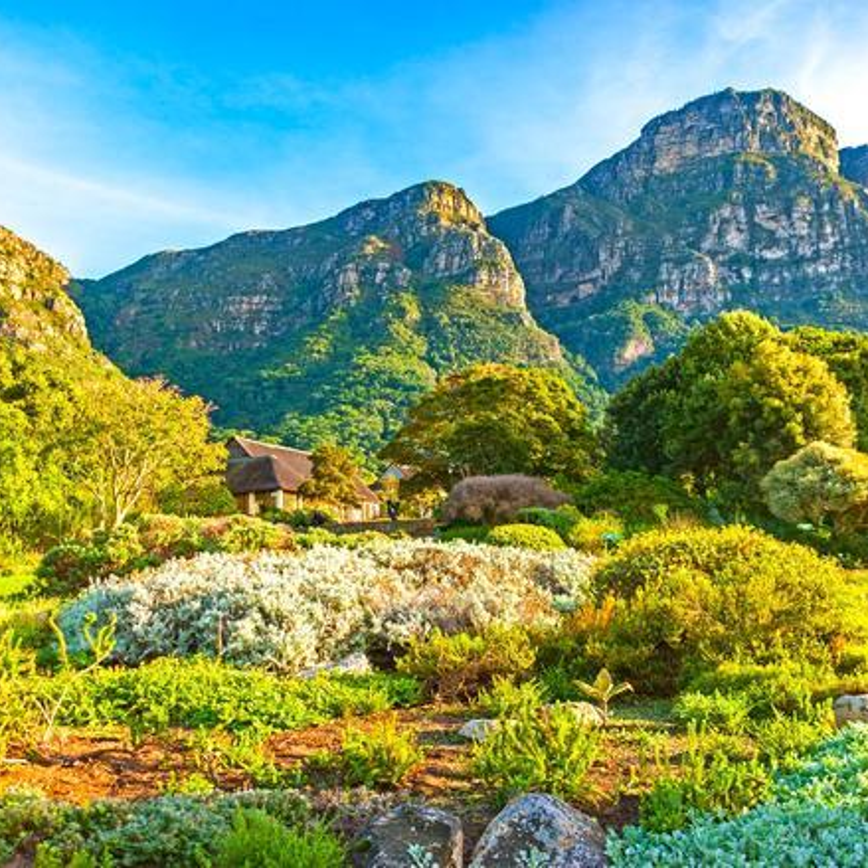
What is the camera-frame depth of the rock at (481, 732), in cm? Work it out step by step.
Opposite edges: (458, 730), (496, 730)
Actual span across the view ~ 25.5 cm
Span in pixels = 496 - 458 = 38 px
Focal length ~ 830 px
Distance = focal length * actual span / span in pixels = 830 * 25.5 / 38 = 557.0 cm
